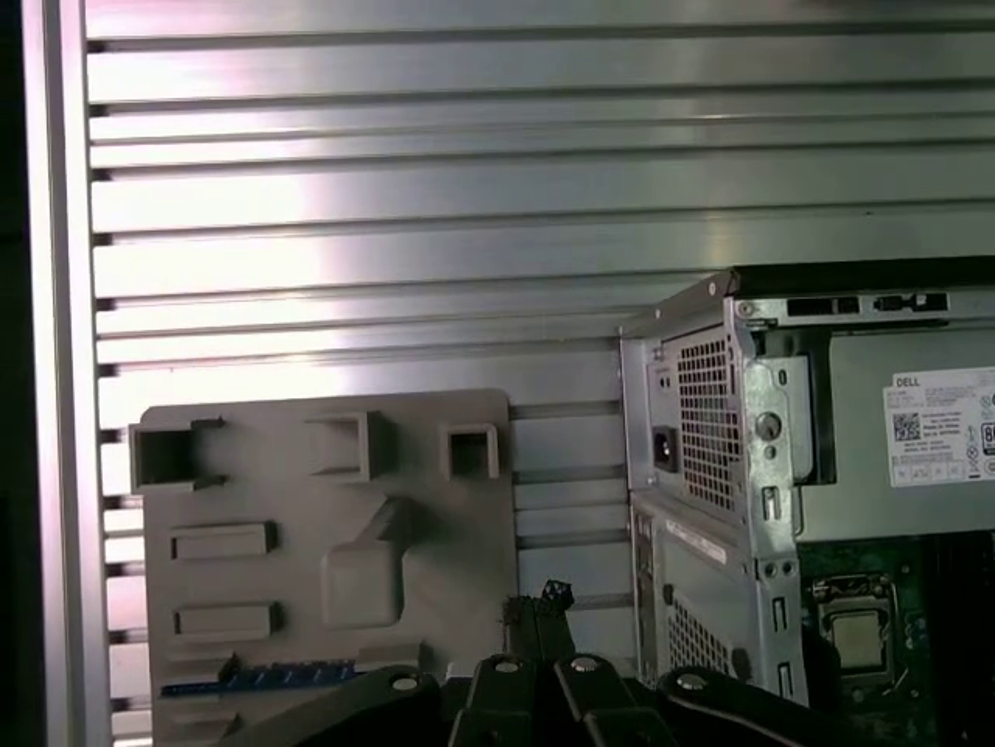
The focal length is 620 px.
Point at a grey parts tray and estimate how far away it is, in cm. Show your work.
Location: (327, 529)
Opposite edges: (147, 579), (516, 555)
Apparent span = √((516 − 147)² + (579 − 555)²) = 370 px
Real span ≈ 21.8 cm
Depth = focal length × real span ÷ apparent span = 620 × 21.8 ÷ 370 = 36.5 cm
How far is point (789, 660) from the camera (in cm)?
21.0
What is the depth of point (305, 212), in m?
0.377
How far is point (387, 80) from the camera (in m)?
0.382
